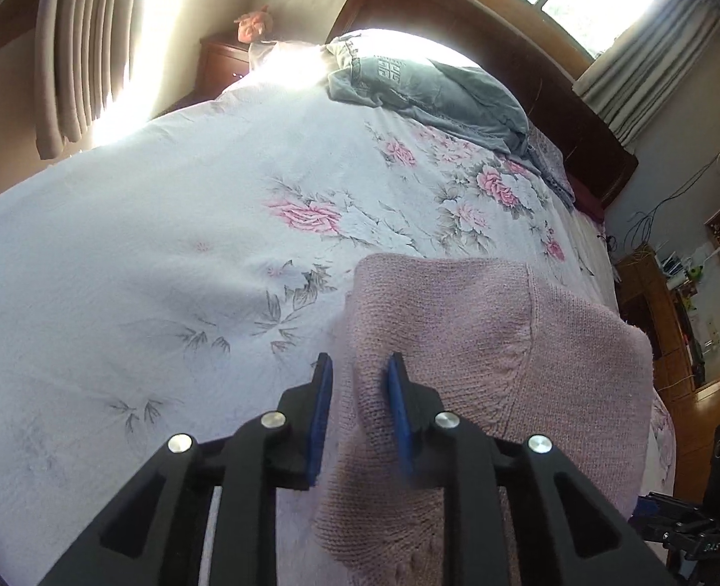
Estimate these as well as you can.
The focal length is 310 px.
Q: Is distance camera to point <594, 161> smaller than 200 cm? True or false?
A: true
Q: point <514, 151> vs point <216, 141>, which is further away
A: point <514, 151>
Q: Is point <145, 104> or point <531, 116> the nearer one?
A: point <145, 104>
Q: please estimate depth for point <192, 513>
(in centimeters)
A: around 5.0 cm
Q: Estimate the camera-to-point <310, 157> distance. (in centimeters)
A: around 49.9 cm
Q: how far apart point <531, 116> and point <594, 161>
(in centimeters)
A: around 48.6 cm
